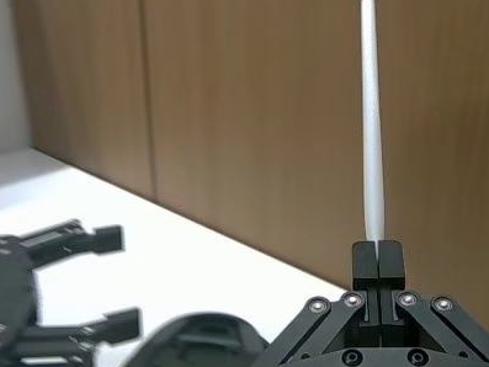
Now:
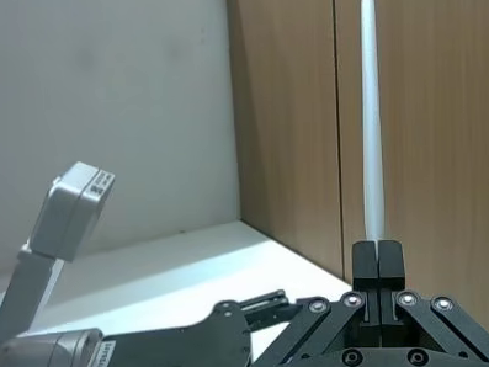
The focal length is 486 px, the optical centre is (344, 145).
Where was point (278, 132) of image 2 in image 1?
[73, 44]
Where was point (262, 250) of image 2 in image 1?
[59, 179]
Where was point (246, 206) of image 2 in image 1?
[39, 133]
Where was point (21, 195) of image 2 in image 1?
out of view
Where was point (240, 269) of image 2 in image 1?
[30, 200]
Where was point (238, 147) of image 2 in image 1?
[23, 63]
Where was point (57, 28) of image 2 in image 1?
out of view
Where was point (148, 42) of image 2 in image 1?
out of view
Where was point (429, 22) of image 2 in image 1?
out of view
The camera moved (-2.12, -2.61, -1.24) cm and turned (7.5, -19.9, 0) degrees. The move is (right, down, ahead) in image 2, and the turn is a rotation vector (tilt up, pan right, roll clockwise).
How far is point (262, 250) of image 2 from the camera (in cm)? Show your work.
Match in image 1: (59, 179)
Lens distortion: small
With the camera's turn undone = (59, 179) rotated by (-7.5, 19.9, 0) degrees = (251, 236)
Parallax in y = 236 - 250 = -14 px
Pixels from centre = 236 - 145 = 91 px
Depth = (focal length · move down - pixels from centre · move ahead) / parallax = (486 · (-2.61) - 91 · (-1.24)) / (-14) = (-1268.46 - (-112.84)) / (-14) = -1155.62 / (-14) = 82.5 cm
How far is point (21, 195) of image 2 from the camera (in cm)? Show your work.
Match in image 1: out of view, so can't triangulate
Estimated depth ≈ 77.4 cm
